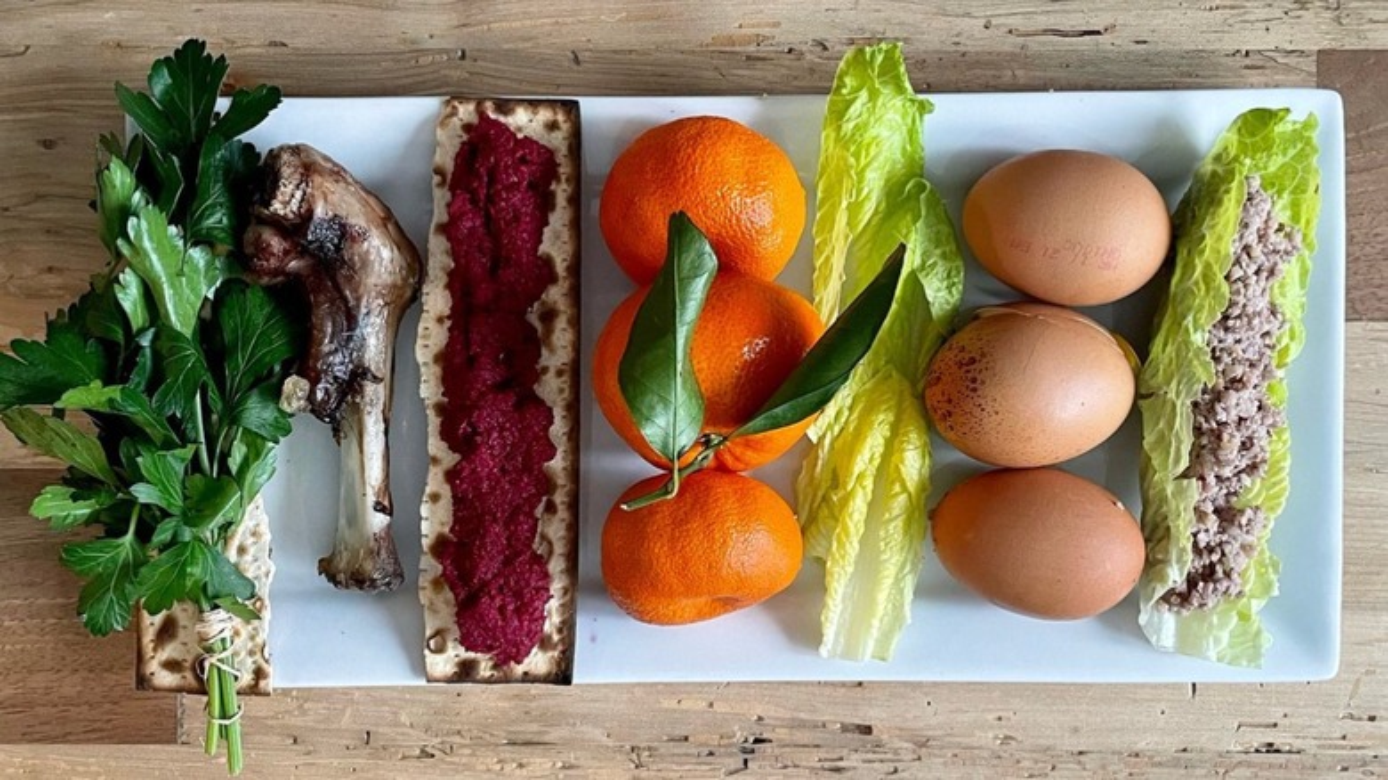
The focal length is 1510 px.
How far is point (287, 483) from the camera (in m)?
0.440
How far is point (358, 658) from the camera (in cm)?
43.7
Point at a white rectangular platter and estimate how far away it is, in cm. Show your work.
Pixel: (792, 615)
Endpoints: (285, 455), (1335, 392)
Apparent size = sqrt((1335 - 285)^2 + (455 - 392)^2) = 1052 px
True size: about 30.6 cm
Distance = focal length * true size / apparent size = 1510 * 30.6 / 1052 = 43.9 cm
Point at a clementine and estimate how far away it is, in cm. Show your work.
Pixel: (721, 365)
Endpoints: (602, 410), (823, 326)
Apparent size = sqrt((823 - 602)^2 + (410 - 326)^2) = 236 px
True size: about 6.1 cm
Distance = focal length * true size / apparent size = 1510 * 6.1 / 236 = 39.0 cm
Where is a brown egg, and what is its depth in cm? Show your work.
Pixel: (1029, 385)
Endpoints: (926, 396), (1132, 376)
Apparent size = sqrt((1132 - 926)^2 + (396 - 376)^2) = 207 px
True size: about 5.6 cm
Distance = focal length * true size / apparent size = 1510 * 5.6 / 207 = 40.9 cm
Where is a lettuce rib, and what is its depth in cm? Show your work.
Pixel: (883, 387)
Endpoints: (867, 654), (883, 45)
Apparent size = sqrt((883 - 867)^2 + (654 - 45)^2) = 609 px
True size: about 17.3 cm
Distance = focal length * true size / apparent size = 1510 * 17.3 / 609 = 42.9 cm
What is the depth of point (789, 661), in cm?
43.6
